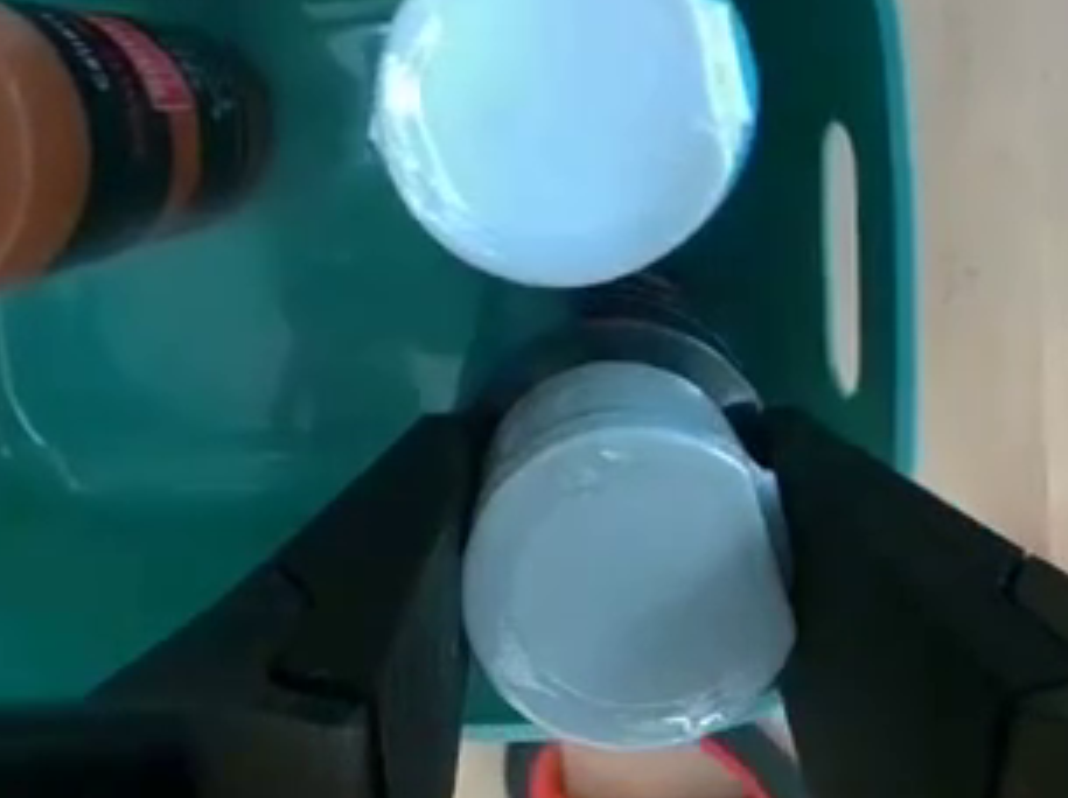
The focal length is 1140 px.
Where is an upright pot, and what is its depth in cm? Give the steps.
Position in the image: (562, 103)
Edges: (394, 184), (738, 12)
Span in pixels = sqrt((738 - 394)^2 + (184 - 12)^2) = 385 px
True span: about 2.7 cm
Depth = focal length * true span / span in pixels = 1140 * 2.7 / 385 = 8.0 cm
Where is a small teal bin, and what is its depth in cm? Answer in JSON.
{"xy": [877, 78], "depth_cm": 12.2}
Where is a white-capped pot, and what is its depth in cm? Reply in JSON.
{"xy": [614, 547], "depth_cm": 8.7}
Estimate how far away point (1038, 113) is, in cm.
17.4
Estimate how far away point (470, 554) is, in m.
0.087
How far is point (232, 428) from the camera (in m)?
0.191
